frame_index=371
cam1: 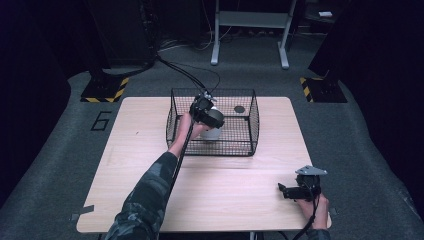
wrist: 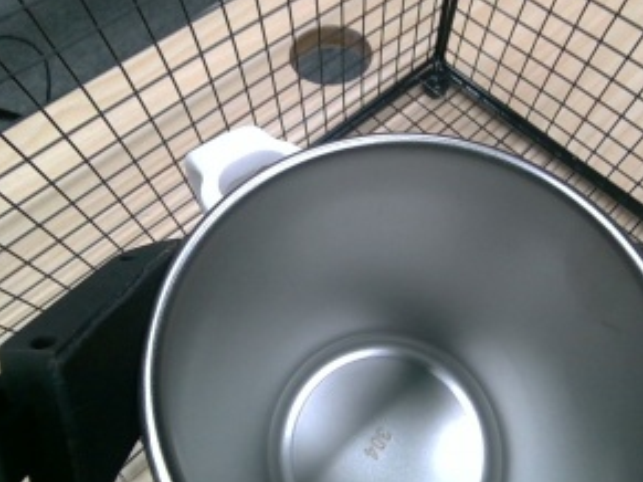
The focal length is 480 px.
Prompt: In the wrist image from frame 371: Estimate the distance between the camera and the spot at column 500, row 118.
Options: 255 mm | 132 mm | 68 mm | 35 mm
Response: 255 mm

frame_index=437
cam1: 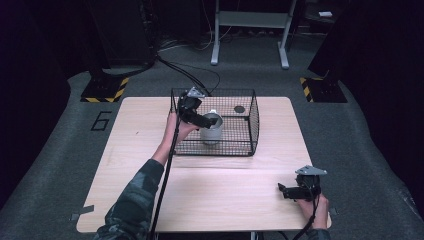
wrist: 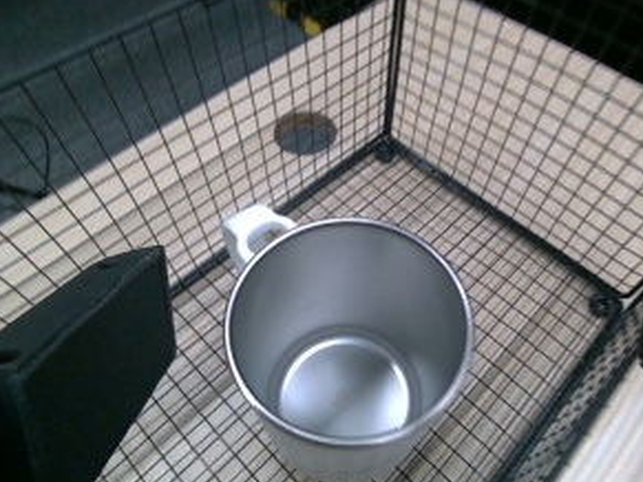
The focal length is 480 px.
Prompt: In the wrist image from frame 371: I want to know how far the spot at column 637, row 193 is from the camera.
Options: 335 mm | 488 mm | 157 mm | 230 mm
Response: 230 mm

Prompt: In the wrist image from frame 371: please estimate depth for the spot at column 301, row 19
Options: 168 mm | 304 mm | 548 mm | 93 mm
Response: 304 mm

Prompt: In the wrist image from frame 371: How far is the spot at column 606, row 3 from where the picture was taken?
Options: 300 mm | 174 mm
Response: 300 mm

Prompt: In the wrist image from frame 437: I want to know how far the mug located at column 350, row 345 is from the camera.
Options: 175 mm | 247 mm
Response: 247 mm

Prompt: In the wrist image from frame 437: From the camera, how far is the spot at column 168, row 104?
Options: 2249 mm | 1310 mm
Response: 1310 mm

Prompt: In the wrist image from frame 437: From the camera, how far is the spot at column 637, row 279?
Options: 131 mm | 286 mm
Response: 286 mm

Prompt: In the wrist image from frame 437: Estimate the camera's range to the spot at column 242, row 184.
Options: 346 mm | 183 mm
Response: 346 mm

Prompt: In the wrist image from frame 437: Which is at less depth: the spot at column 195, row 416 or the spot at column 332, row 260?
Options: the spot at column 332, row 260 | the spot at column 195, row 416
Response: the spot at column 332, row 260

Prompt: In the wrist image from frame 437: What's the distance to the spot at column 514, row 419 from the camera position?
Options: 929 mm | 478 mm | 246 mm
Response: 246 mm

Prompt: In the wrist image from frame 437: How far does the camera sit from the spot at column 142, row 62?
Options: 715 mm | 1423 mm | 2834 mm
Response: 1423 mm

